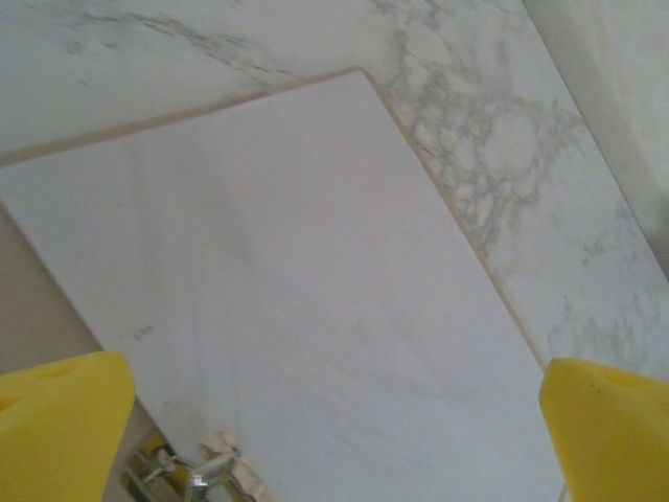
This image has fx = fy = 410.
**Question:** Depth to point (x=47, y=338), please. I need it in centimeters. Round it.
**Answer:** Close to 13cm.

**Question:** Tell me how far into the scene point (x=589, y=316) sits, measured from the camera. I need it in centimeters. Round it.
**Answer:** It's roughly 36cm from the lens.

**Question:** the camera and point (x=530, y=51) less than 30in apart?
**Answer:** yes

